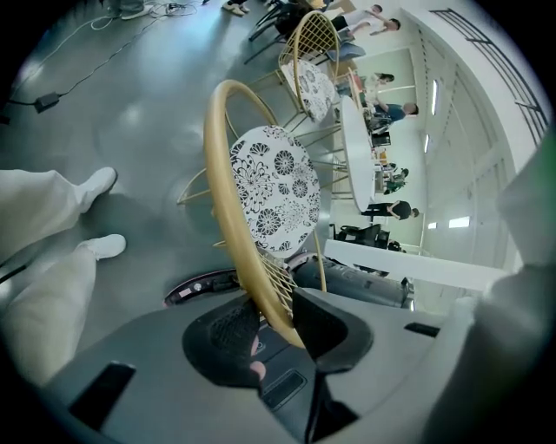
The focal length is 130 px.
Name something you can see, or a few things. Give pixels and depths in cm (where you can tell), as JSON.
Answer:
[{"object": "round white table", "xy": [352, 144]}, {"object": "black-and-white floral cushion", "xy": [275, 187], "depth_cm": 39.0}]

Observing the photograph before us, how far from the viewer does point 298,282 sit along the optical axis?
3.519 feet

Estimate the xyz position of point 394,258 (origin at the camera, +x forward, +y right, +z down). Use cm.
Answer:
(113.2, 128.4, 39.7)

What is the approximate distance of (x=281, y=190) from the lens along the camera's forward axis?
0.414 meters

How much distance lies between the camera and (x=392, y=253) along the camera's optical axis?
1172mm

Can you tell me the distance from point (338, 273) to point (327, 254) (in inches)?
30.31

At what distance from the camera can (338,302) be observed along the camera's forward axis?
0.071 metres

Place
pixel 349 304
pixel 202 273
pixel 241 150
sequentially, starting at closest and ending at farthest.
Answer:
pixel 349 304 < pixel 241 150 < pixel 202 273

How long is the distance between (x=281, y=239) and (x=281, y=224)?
0.048 metres

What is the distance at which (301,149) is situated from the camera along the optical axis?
0.457 m

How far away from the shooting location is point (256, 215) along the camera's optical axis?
1.090 feet

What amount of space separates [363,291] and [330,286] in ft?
0.812

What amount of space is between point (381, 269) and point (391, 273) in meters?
0.116

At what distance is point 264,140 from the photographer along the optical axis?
1.028 feet

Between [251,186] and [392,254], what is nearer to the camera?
[251,186]

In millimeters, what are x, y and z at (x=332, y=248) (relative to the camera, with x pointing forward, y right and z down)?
(1728, 757, 357)

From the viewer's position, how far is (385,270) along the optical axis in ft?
3.817

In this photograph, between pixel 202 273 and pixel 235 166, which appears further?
pixel 202 273
